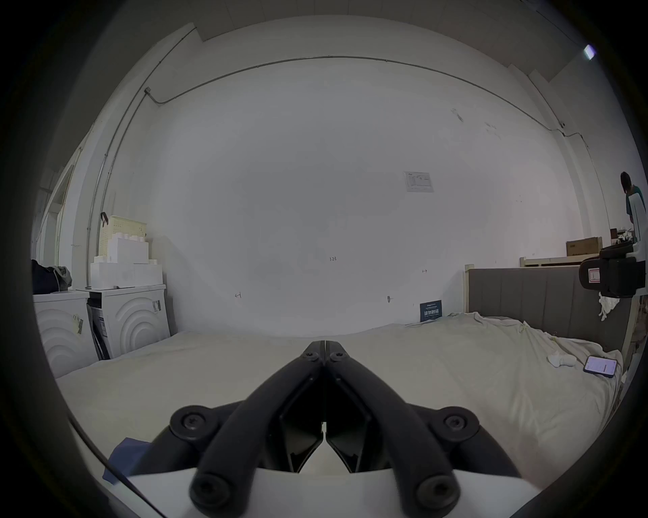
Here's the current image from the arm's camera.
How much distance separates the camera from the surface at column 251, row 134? 124.0 centimeters
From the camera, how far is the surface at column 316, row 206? 119.8 centimeters
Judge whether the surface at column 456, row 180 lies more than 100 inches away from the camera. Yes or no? no
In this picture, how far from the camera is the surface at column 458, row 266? 116.2 centimeters
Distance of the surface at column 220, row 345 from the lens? 88.2 centimeters
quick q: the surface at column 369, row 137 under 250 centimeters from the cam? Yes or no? yes
